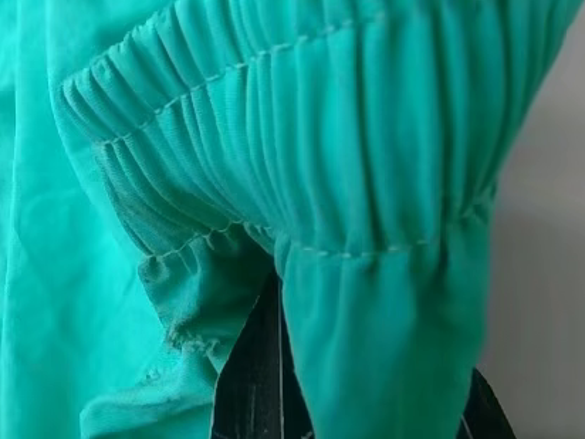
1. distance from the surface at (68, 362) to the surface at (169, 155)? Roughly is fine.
approximately 0.13 m
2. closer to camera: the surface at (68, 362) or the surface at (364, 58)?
the surface at (364, 58)
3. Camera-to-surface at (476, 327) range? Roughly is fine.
approximately 0.06 m
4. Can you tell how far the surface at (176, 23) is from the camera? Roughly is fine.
approximately 0.07 m
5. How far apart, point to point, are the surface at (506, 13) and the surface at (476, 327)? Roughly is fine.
approximately 0.04 m
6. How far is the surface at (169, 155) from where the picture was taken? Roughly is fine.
approximately 0.08 m
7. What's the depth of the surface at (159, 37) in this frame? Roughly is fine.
approximately 0.07 m
